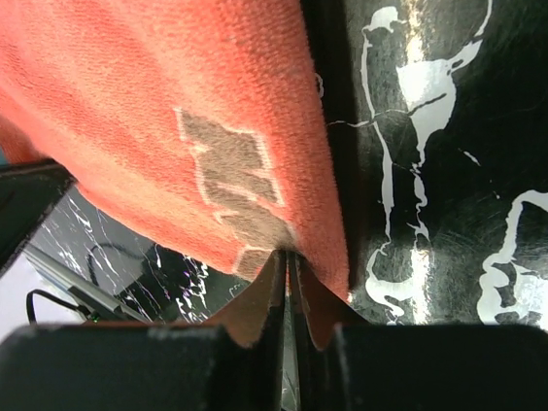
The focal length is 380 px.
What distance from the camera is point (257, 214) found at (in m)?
0.137

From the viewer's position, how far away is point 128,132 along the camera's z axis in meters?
0.159

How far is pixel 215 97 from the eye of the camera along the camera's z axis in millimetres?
109

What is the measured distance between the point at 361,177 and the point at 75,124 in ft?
0.467

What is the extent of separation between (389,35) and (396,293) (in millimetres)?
88

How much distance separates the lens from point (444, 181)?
0.097 meters

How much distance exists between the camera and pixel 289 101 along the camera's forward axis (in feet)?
0.326

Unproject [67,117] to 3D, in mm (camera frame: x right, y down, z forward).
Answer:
(-98, -42, 185)

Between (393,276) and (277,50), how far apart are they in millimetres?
84

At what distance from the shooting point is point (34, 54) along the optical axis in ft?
0.561

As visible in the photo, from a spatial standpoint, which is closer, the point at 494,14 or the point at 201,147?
the point at 494,14

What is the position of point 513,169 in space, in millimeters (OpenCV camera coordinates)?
(55, -8, 85)

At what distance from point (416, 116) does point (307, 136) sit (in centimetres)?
2.9

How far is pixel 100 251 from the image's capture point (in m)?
0.360

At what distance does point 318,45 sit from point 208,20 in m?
0.028

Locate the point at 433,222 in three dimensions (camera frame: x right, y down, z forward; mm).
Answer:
(46, 5, 107)

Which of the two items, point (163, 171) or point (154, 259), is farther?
point (154, 259)

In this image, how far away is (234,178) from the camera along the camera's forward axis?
0.431ft

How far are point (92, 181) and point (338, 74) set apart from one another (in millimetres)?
174

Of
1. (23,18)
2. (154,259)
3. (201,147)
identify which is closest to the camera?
(201,147)

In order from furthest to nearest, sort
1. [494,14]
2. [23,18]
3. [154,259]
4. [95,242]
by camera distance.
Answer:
[95,242], [154,259], [23,18], [494,14]

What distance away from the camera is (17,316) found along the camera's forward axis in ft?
2.401

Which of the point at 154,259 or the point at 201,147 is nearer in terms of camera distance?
the point at 201,147
